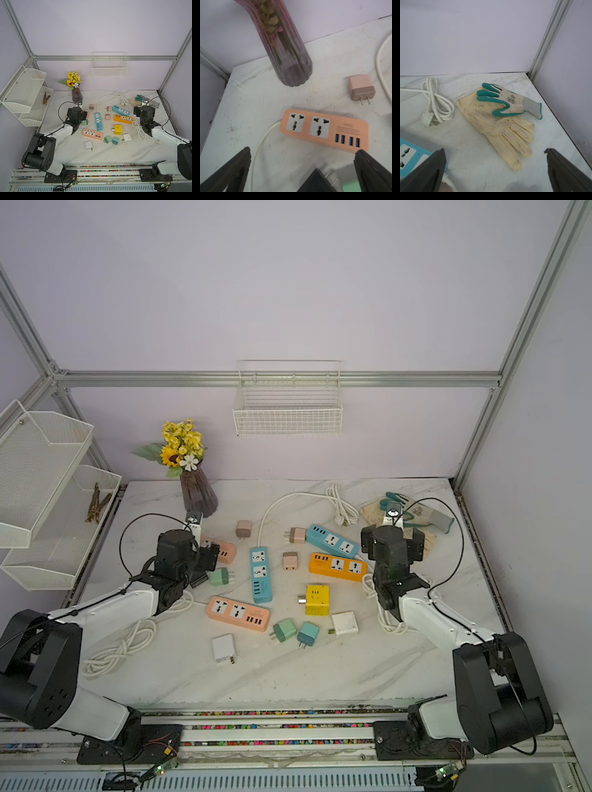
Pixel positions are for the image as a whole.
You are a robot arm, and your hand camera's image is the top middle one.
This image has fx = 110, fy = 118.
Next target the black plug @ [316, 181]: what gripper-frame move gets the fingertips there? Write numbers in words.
One inch right, four inches down, one inch forward.
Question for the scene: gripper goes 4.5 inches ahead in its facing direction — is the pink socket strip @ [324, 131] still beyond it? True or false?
False.
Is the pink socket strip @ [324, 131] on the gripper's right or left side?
Right.
